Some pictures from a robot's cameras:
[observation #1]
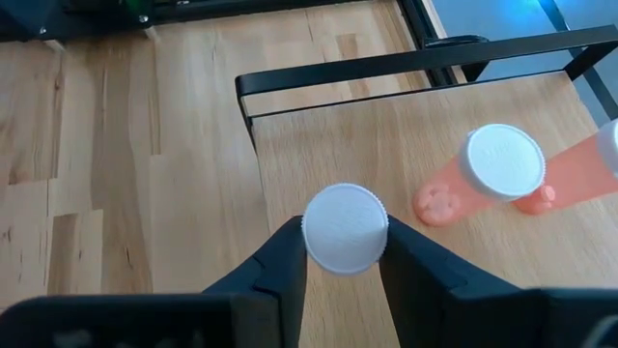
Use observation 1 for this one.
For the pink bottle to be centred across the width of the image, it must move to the left.
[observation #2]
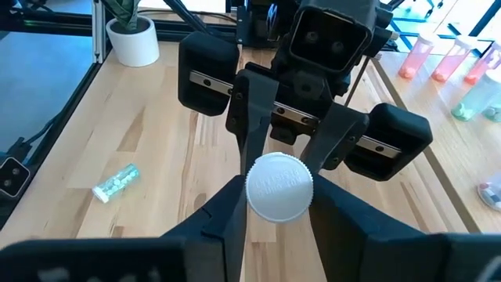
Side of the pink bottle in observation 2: right.
